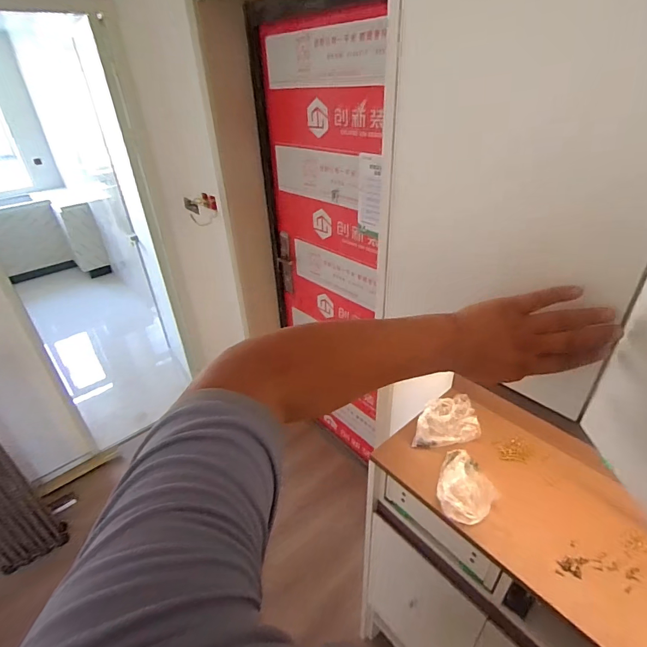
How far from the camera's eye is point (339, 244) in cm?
171.8

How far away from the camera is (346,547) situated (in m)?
2.144

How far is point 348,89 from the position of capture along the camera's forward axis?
4.585 ft

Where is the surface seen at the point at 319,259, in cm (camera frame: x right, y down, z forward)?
(-2.0, -30.7, 188.6)

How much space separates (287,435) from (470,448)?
5.583ft

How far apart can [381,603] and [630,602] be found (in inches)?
30.99

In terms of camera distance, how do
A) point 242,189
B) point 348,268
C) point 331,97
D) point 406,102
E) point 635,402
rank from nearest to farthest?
point 635,402, point 406,102, point 331,97, point 348,268, point 242,189

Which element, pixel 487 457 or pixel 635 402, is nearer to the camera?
pixel 635 402

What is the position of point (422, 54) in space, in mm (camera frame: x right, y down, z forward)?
(126, -341, 495)

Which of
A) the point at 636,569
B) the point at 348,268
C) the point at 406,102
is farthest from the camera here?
the point at 348,268

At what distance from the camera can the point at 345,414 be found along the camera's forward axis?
7.538 feet

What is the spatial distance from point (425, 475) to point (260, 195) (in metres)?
1.605

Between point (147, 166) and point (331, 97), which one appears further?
point (147, 166)

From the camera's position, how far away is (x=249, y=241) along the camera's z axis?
2098mm

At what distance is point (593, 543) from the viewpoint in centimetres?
75.5

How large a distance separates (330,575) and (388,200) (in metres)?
1.967

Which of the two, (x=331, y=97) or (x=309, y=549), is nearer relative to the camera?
(x=331, y=97)

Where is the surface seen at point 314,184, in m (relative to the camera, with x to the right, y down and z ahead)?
(-0.039, -0.606, 1.696)

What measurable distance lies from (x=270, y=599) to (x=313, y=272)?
156.1cm

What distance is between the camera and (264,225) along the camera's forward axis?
6.880 ft

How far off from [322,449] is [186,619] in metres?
2.493

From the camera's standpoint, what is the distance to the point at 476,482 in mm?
835

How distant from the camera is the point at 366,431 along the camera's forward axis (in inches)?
86.76
